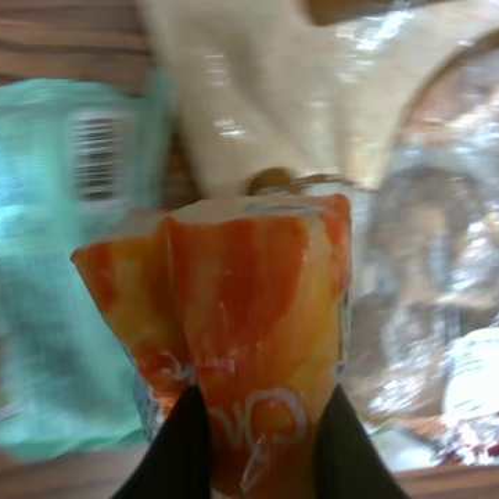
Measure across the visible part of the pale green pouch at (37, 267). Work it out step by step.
True size: about 12.5 cm
Edges: (32, 80), (43, 458)
Size in the image = sqrt((43 - 32)^2 + (458 - 80)^2) = 378 px
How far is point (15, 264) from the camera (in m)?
0.14
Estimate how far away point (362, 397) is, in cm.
16.4
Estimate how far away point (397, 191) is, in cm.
14.7
